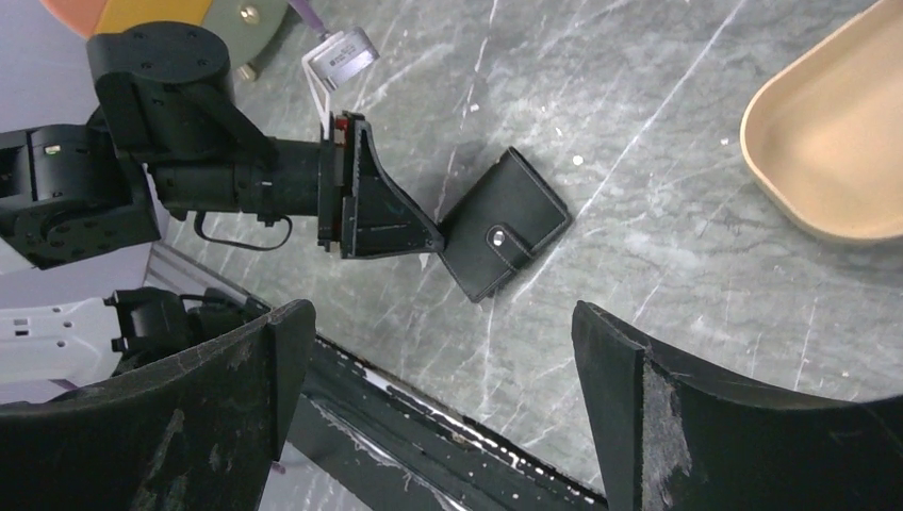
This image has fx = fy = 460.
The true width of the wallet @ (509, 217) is 4.2 in.
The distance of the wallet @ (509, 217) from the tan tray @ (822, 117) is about 8.1 in.
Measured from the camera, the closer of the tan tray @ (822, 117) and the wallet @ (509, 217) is the tan tray.
